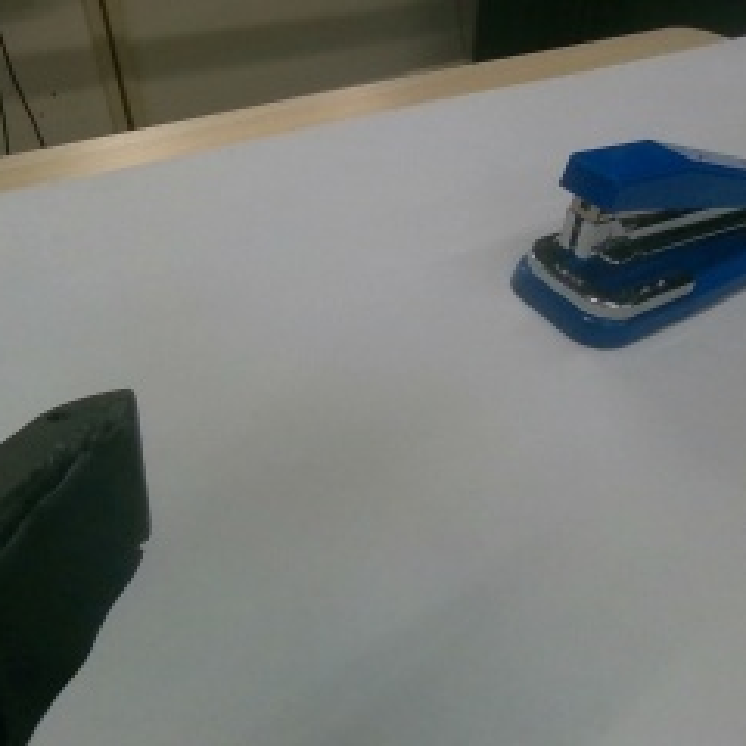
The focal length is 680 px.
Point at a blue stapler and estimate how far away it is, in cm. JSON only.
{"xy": [676, 228], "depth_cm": 26.4}
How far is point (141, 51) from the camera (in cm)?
132.8
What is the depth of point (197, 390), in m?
0.229
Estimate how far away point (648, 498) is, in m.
0.199
